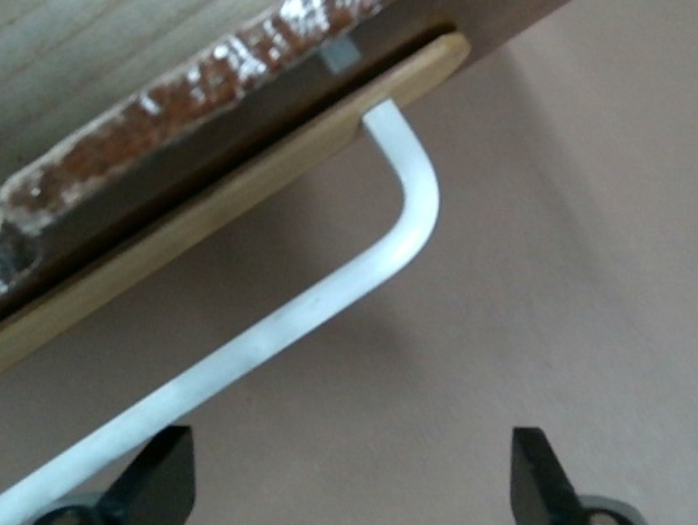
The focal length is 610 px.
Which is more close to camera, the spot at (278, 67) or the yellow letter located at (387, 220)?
No yellow letter in this image
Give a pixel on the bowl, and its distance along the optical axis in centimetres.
Bowl not found
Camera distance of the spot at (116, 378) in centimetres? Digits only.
28.0
